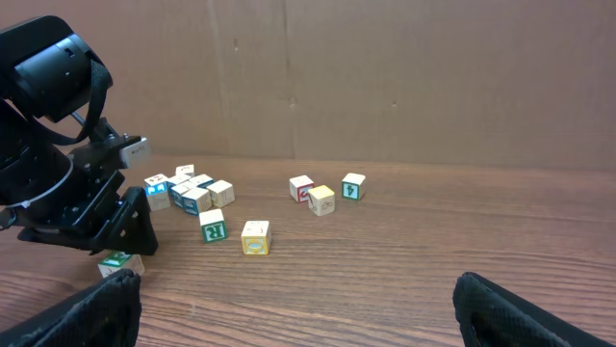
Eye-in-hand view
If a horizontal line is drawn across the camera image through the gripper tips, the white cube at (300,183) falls above it.
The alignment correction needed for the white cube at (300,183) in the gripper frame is 0.9 centimeters to the left and 14.5 centimeters down.
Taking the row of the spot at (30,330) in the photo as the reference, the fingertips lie above it.
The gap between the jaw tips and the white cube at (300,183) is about 38.8 centimeters.
